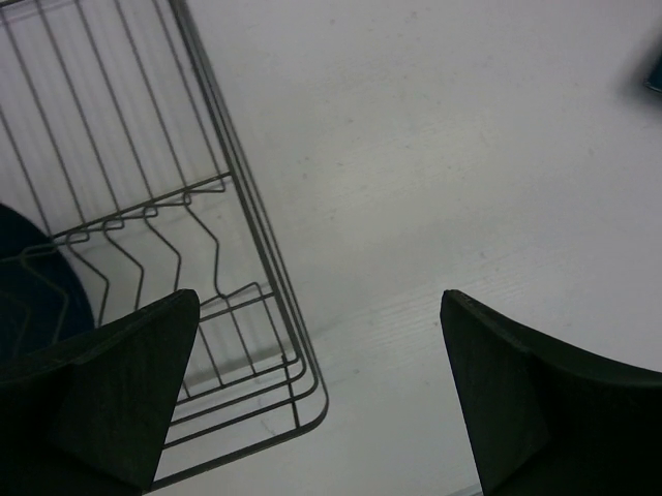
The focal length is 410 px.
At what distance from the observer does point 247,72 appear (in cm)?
35.2

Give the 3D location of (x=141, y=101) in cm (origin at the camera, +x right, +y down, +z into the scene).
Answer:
(-16.7, -13.1, 34.7)

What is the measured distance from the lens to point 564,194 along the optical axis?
0.374 meters

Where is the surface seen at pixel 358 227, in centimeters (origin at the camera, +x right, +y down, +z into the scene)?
(2.2, -2.3, 36.4)

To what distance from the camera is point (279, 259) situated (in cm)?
36.0

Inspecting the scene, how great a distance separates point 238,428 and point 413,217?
24.8 cm

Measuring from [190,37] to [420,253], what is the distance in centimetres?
27.7

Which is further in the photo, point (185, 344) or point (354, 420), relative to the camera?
point (354, 420)

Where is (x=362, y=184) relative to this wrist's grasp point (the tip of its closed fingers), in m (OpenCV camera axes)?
(0.032, -0.078, 0.213)

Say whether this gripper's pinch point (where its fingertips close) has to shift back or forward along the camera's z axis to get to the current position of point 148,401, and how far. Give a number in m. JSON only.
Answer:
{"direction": "back", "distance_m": 0.038}

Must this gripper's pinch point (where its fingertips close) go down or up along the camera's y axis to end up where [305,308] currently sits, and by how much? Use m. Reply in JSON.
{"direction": "down", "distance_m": 0.033}

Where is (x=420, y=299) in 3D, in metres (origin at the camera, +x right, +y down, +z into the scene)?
(0.079, 0.042, 0.370)

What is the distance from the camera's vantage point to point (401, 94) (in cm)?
36.1

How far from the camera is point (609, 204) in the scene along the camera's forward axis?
1.236ft

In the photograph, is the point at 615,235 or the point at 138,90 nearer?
the point at 138,90

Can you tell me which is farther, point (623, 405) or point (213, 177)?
point (213, 177)

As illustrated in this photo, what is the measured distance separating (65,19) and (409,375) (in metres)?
0.433

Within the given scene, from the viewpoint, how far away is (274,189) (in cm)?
35.8

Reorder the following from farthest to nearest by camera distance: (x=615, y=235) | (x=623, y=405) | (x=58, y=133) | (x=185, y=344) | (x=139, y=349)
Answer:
(x=615, y=235) → (x=58, y=133) → (x=185, y=344) → (x=139, y=349) → (x=623, y=405)

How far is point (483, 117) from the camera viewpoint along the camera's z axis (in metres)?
0.366

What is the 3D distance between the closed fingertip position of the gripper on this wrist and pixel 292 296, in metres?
0.216

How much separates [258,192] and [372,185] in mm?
102

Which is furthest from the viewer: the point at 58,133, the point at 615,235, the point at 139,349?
the point at 615,235

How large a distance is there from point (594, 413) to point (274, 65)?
1.179 ft

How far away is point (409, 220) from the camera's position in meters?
0.366

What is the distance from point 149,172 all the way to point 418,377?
0.995 ft

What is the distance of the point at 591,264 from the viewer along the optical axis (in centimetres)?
37.8
